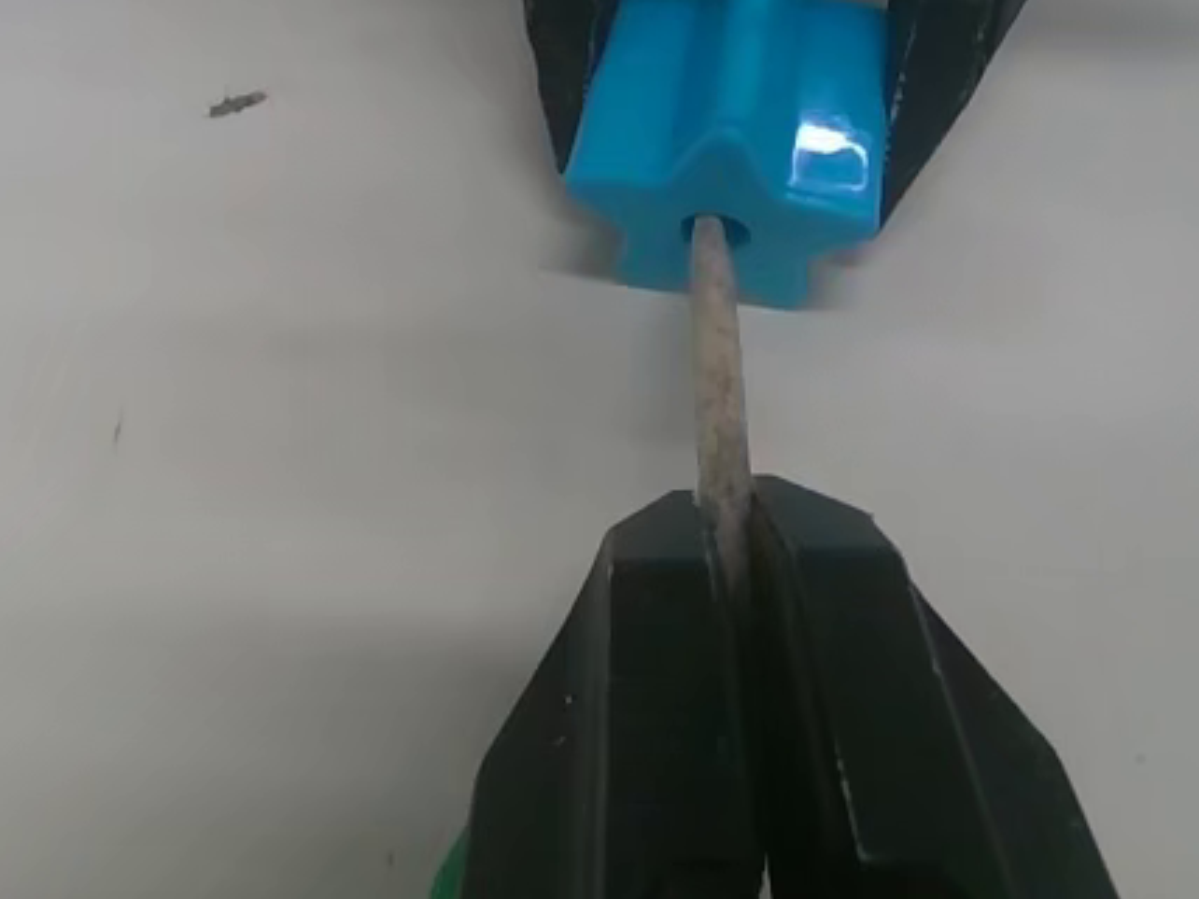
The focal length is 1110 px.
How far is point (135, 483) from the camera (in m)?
0.123
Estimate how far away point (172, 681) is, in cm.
11.4
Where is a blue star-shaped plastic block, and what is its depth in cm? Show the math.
Position in the image: (735, 88)
Edges: (592, 87), (883, 129)
Apparent size = sqrt((883 - 592)^2 + (129 - 87)^2) = 294 px
Physical size ≈ 3.1 cm
Depth = focal length * physical size / apparent size = 1110 * 3.1 / 294 = 11.7 cm
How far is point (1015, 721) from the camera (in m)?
0.066
